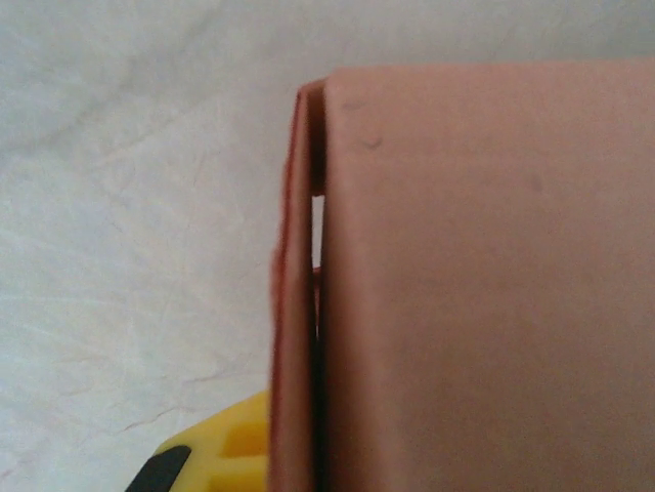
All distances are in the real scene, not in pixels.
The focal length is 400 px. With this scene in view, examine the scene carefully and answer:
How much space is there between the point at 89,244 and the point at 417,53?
0.125m

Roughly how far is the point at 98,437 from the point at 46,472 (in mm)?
38

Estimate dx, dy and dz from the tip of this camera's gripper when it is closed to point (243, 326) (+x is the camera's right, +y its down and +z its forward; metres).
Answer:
(-0.032, -0.004, 0.065)

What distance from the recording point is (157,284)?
0.486 feet

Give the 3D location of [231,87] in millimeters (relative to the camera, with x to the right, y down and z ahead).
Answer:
(-27, -47, 119)

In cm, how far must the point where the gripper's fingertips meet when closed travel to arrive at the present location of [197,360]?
9.0

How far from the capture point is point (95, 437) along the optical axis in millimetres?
183

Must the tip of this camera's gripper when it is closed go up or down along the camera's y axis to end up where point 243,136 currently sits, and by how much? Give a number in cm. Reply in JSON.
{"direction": "up", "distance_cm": 7.0}

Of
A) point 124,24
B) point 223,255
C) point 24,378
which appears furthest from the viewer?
point 24,378

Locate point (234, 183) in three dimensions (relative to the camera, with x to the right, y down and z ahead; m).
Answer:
(-0.029, -0.021, 0.132)

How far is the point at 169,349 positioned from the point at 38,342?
0.052m

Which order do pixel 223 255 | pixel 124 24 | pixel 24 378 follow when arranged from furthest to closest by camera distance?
pixel 24 378
pixel 223 255
pixel 124 24

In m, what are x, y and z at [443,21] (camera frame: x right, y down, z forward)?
(0.035, -0.064, 0.113)

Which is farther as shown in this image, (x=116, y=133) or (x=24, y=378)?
(x=24, y=378)

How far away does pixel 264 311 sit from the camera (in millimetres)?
155

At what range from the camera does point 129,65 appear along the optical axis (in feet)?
0.378

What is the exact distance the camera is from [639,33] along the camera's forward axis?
0.381 feet

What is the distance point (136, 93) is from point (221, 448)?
103 mm

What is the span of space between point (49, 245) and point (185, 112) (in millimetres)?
70

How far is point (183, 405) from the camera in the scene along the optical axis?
176mm

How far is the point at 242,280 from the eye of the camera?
149mm

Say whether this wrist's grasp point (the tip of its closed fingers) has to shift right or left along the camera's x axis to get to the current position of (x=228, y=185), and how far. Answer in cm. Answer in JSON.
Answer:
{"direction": "left", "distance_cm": 3.1}

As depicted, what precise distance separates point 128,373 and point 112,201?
7.7cm

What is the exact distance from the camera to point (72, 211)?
5.30 inches

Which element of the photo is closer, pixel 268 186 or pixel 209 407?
pixel 268 186

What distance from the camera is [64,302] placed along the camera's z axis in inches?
5.92

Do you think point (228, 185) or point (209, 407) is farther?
point (209, 407)
